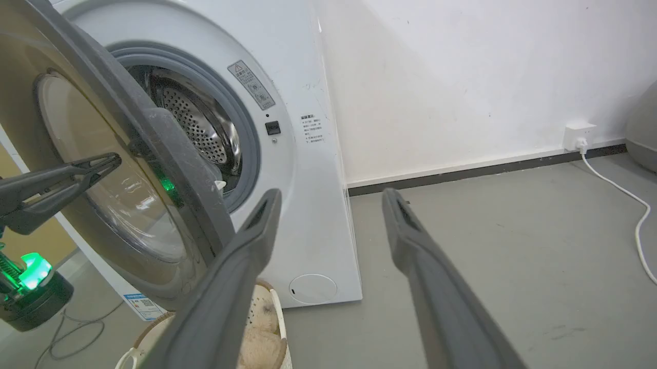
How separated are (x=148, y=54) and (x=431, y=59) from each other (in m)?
0.80

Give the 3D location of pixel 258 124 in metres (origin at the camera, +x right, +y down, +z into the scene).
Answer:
(-0.118, -0.101, 0.430)

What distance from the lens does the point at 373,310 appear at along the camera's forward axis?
2.058 feet

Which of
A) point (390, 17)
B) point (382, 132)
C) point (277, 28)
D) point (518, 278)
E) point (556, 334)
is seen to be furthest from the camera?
point (382, 132)

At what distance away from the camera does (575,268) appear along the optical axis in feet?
1.99

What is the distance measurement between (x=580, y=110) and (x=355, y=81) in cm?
86.2

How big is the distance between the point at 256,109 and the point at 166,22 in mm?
174

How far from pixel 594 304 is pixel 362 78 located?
85.9cm

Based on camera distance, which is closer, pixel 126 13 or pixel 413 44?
pixel 126 13

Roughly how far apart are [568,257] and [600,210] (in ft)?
0.87

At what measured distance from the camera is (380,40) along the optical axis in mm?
801

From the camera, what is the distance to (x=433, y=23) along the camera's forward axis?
2.545 feet

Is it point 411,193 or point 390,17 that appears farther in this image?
point 411,193

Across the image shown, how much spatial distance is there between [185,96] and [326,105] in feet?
2.00

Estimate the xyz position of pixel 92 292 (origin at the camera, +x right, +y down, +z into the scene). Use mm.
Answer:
(-862, 401, 881)

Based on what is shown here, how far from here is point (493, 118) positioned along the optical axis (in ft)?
3.02

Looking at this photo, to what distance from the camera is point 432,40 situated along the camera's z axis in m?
0.80

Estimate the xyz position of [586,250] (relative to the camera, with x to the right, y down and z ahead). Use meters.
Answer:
(0.698, 0.182, 0.640)

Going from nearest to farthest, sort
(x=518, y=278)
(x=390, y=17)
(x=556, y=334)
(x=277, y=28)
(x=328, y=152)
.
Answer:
(x=277, y=28) → (x=328, y=152) → (x=556, y=334) → (x=518, y=278) → (x=390, y=17)

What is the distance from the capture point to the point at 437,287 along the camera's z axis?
6.8 centimetres

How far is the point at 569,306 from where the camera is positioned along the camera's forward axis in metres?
0.53

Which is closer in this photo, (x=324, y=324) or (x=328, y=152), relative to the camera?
(x=328, y=152)

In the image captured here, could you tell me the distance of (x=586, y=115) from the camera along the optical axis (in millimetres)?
910
